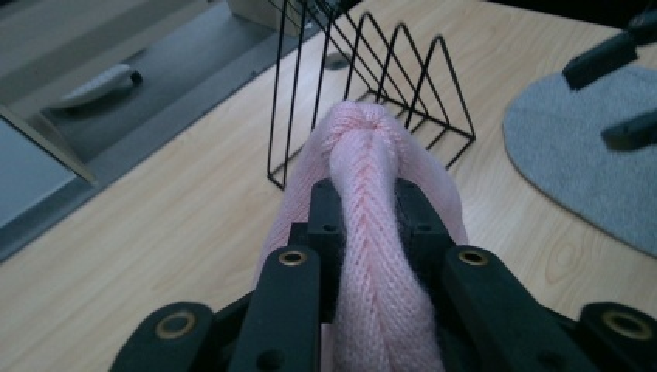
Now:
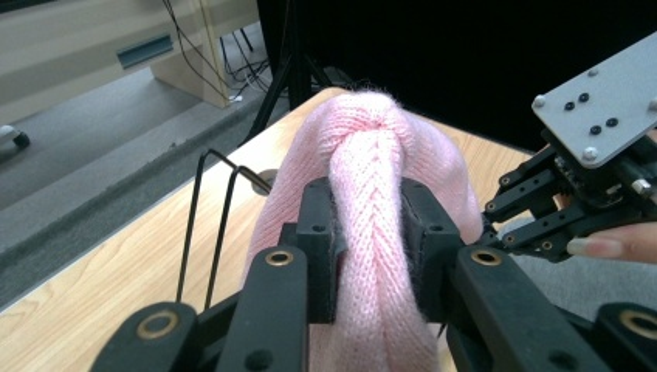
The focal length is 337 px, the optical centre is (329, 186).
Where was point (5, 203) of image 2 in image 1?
[132, 127]
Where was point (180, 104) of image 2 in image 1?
[256, 36]
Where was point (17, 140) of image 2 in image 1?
[133, 77]
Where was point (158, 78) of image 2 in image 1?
[235, 13]
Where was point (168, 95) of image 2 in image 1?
[244, 29]
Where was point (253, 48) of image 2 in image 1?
out of view
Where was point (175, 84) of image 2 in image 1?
[251, 17]
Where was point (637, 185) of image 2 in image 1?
out of view
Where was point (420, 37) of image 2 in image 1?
out of view
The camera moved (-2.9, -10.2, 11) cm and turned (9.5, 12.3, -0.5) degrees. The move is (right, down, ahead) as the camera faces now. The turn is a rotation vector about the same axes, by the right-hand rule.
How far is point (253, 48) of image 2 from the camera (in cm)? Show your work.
Same point in image 1: out of view, so can't triangulate
Estimated depth ≈ 208.3 cm
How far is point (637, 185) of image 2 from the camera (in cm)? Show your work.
Same point in image 1: out of view, so can't triangulate
Estimated depth ≈ 15.9 cm
